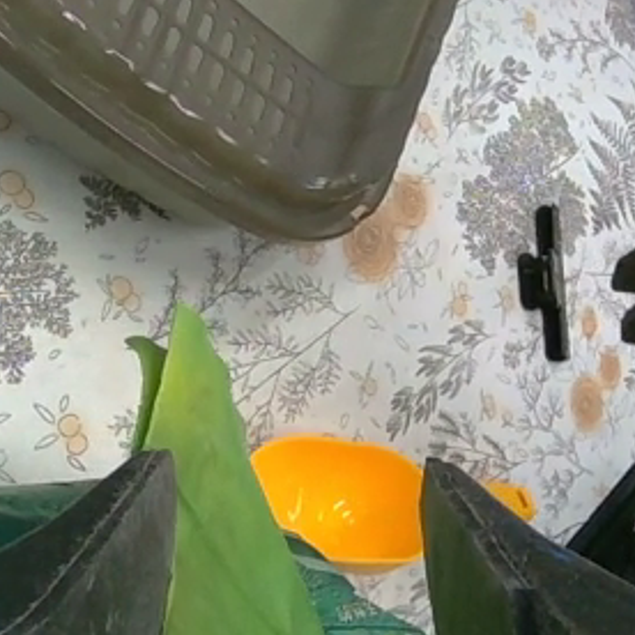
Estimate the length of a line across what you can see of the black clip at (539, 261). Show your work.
True span ≈ 9.3 cm
Opposite edges: (536, 211), (546, 355)
Span in pixels = √((546 − 536)² + (355 − 211)²) = 144 px
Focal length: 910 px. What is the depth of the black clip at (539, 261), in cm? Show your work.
Depth = focal length × true span / span in pixels = 910 × 9.3 / 144 = 58.8 cm
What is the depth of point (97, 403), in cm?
36.2
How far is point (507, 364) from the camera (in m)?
0.547
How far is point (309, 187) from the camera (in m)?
0.341
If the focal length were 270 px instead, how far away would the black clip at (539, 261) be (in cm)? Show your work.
Depth = focal length × true span / span in pixels = 270 × 9.3 / 144 = 17.4 cm
